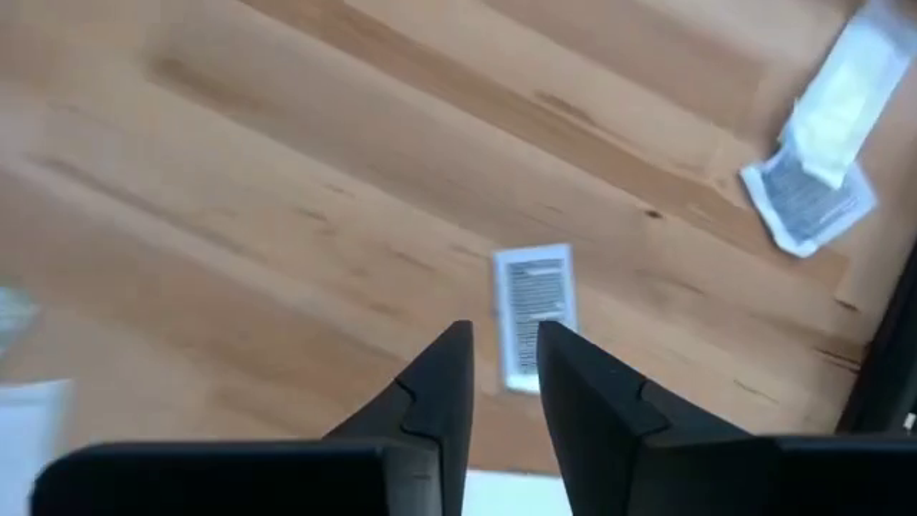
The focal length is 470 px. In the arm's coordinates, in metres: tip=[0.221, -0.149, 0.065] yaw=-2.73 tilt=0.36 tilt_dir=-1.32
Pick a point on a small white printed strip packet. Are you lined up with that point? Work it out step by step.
Small white printed strip packet: at (535, 304)
Where the gripper would land: (480, 300)
Offset right in the image ≈ 0.024 m
Offset up in the image ≈ -0.002 m
Image right, in the arm's axes = (cos(yaw), sin(yaw)) = (cos(-2.73), sin(-2.73)) = (-0.916, -0.400)
Image up, in the arm's axes = (-sin(yaw), cos(yaw)) = (0.400, -0.916)
Move = offset right * image right + offset up * image up = 0.024 * (-0.916, -0.400) + (-0.002) * (0.400, -0.916) = (-0.023, -0.008) m
Goal = tip + move = (0.221, -0.149) + (-0.023, -0.008) = (0.198, -0.157) m
Length of the move = sqrt((-0.023)^2 + (-0.008)^2) = 0.024 m
Lined up (within 0.02 m)? 0.024 >= 0.02, so no
